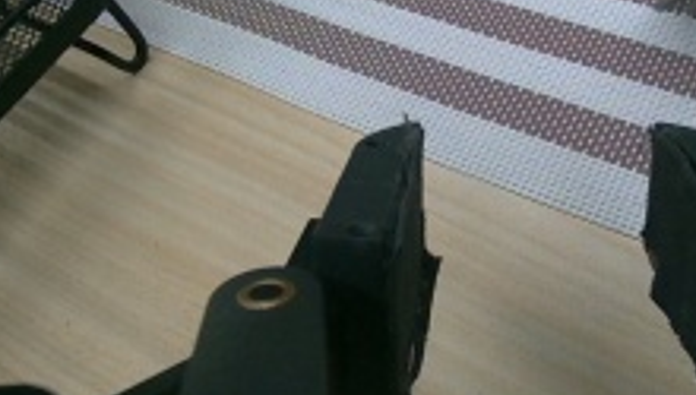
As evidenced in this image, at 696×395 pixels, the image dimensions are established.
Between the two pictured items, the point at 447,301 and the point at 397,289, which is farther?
the point at 447,301

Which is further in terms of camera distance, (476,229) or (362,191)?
(476,229)

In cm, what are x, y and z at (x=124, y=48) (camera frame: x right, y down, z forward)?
(-6.1, -4.2, 20.5)

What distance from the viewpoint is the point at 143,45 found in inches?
7.68

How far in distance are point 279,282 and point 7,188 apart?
0.477 feet

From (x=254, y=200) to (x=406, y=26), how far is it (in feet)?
0.193

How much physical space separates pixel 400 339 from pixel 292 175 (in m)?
0.097

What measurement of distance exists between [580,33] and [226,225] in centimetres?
9.7

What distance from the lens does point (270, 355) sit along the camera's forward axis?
0.063m

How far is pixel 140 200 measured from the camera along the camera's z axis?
0.589ft

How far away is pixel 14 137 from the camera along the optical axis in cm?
20.2

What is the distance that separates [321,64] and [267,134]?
2.3cm

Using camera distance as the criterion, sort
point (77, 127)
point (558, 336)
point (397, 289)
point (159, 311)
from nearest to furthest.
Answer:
point (397, 289), point (558, 336), point (159, 311), point (77, 127)

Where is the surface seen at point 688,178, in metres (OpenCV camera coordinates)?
(0.041, -0.002, 0.077)

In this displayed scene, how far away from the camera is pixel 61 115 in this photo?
0.658ft

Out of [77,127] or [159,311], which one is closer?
[159,311]

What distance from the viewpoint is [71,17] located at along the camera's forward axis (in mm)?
169

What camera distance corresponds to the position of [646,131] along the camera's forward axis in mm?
144

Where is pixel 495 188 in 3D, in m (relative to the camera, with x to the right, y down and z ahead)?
(0.033, -0.002, 0.150)

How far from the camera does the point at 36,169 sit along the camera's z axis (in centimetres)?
19.5

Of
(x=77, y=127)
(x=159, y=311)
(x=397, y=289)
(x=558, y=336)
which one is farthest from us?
(x=77, y=127)

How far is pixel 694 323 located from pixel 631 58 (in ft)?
0.307

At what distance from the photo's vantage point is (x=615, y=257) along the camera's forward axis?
0.135 metres
